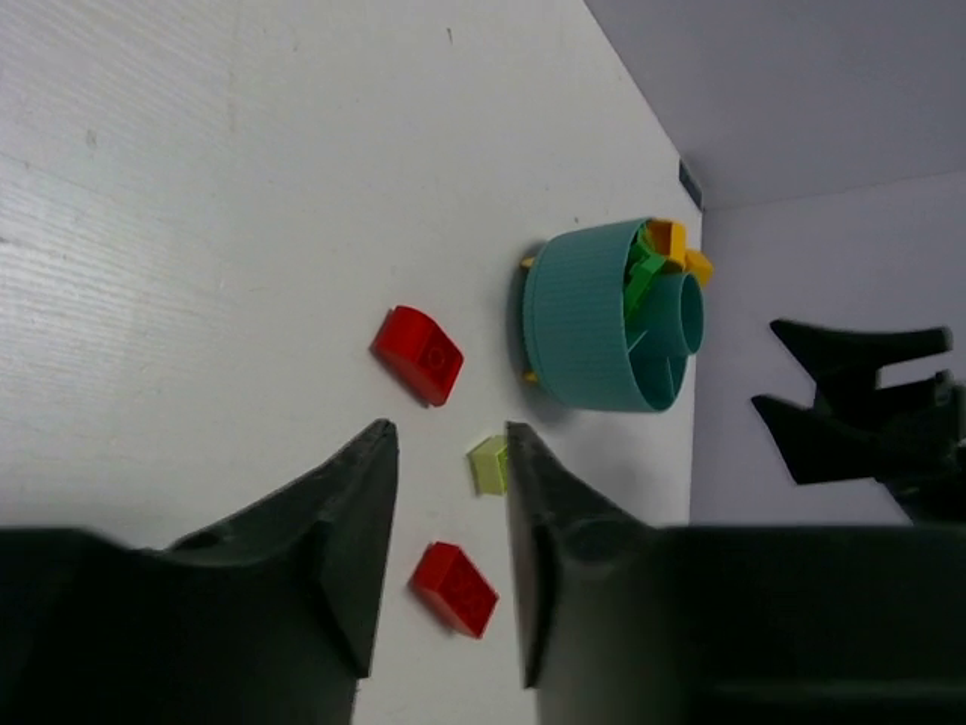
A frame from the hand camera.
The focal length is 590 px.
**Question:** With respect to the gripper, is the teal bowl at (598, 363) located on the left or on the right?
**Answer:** Right.

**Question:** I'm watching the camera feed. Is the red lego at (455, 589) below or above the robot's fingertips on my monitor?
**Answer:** Below.

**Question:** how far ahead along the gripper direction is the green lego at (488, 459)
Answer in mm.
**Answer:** 126 millimeters.

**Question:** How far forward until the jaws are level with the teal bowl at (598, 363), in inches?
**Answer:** 7.2 inches.

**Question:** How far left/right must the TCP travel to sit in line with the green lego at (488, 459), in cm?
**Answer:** Right by 1.6 centimeters.

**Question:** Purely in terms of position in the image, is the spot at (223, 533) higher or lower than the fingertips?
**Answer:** Lower.

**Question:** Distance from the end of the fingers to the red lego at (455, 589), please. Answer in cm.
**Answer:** 24.6 centimeters.

